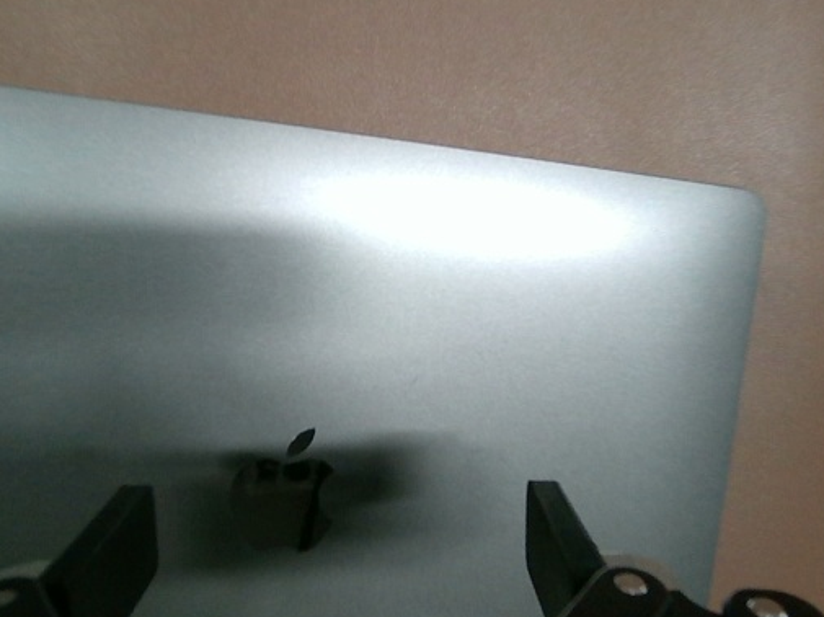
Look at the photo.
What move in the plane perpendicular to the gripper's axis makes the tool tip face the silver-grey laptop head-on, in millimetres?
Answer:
65 mm left and 51 mm up
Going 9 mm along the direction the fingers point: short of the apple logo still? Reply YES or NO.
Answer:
YES
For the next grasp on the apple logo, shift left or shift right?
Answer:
left
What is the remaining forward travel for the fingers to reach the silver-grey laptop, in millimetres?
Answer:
14 mm
